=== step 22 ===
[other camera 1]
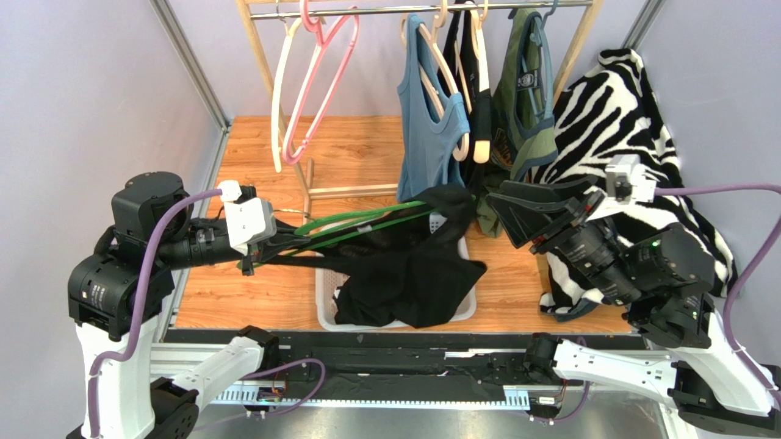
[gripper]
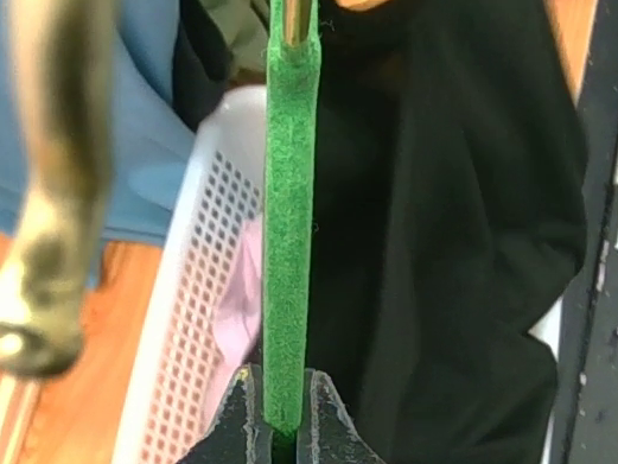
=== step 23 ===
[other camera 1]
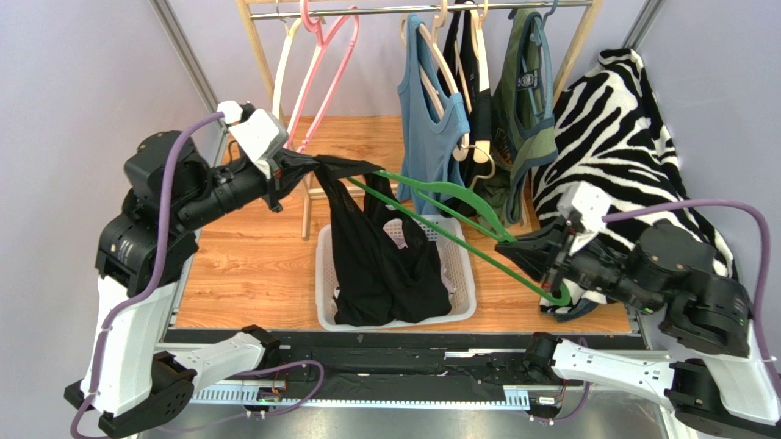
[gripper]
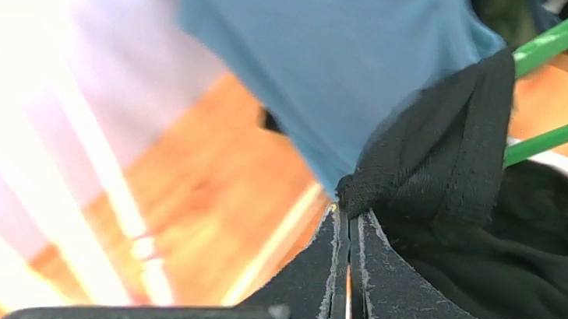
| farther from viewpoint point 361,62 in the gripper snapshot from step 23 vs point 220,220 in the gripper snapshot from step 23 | point 220,220 in the gripper snapshot from step 23 |
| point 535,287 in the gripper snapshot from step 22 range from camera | 17.9 inches |
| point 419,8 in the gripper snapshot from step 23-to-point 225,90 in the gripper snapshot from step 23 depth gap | 19.7 inches |
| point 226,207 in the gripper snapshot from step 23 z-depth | 29.7 inches |
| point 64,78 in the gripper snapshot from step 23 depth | 28.0 inches |
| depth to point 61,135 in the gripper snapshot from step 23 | 29.5 inches |
